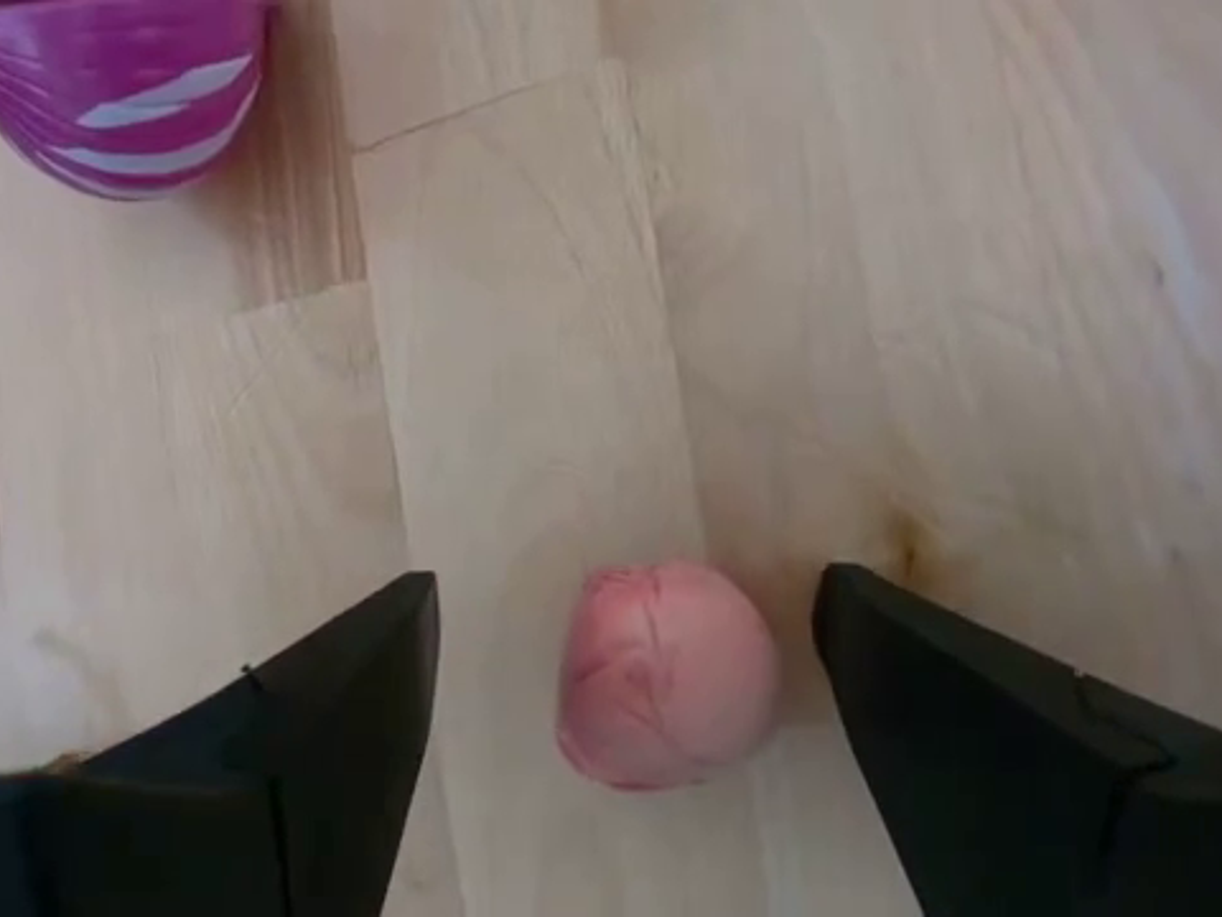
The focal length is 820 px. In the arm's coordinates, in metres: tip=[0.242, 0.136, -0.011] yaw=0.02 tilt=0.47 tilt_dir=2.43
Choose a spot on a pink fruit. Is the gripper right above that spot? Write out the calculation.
Pink fruit: pixel (663, 673)
Spot straight below the gripper: (627, 601)
Error right in the picture ≈ 0.008 m
Error up in the picture ≈ -0.006 m
Picture right, in the arm's axes = (cos(yaw), sin(yaw)) = (cos(0.02), sin(0.02)) = (1.000, 0.020)
Picture up, in the arm's axes = (-sin(yaw), cos(yaw)) = (-0.020, 1.000)
Move = error right × picture right + error up × picture up = 0.008 × (1.000, 0.020) + (-0.006) × (-0.020, 1.000) = (0.008, -0.006) m
New position = tip + move = (0.242, 0.136) + (0.008, -0.006) = (0.250, 0.130) m
Length of the move = √(0.008² + (-0.006)²) = 0.010 m
Lined up (within 0.02 m)? 0.010 < 0.02, so yes
